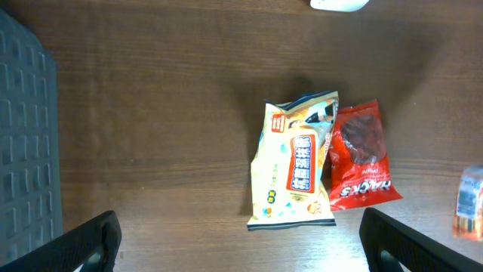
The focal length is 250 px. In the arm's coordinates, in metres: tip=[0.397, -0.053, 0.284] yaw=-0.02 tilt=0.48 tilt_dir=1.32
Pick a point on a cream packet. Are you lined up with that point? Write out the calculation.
Cream packet: pixel (296, 163)
Spot straight below the gripper: (220, 159)
Offset right in the picture ≈ 0.107 m
Offset up in the picture ≈ -0.001 m
Picture right, in the arm's axes = (cos(yaw), sin(yaw)) = (cos(-0.02), sin(-0.02)) = (1.000, -0.020)
Picture up, in the arm's axes = (-sin(yaw), cos(yaw)) = (0.020, 1.000)
Move = offset right * picture right + offset up * picture up = 0.107 * (1.000, -0.020) + (-0.001) * (0.020, 1.000) = (0.107, -0.003) m
Target = tip + move = (0.397, -0.053) + (0.107, -0.003) = (0.504, -0.056) m
Length of the move = sqrt(0.107^2 + (-0.003)^2) = 0.107 m
Lined up (within 0.02 m)? 0.107 >= 0.02, so no
